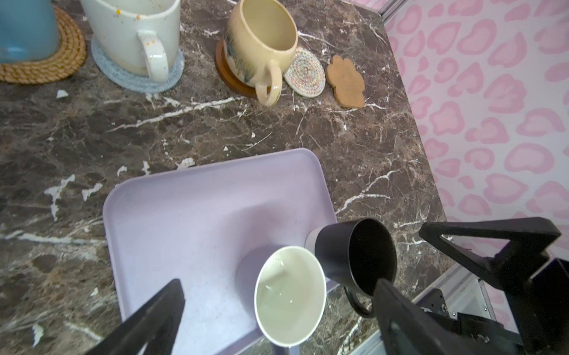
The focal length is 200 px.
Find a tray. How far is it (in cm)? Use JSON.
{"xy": [186, 219], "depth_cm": 25.3}
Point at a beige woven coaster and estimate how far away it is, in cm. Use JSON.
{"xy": [46, 70], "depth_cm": 22.0}
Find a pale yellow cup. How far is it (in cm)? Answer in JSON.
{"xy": [265, 30], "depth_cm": 30.6}
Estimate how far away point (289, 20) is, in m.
0.285
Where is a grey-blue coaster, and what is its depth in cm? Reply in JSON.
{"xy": [137, 83], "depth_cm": 25.9}
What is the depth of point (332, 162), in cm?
39.3
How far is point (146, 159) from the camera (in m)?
0.251
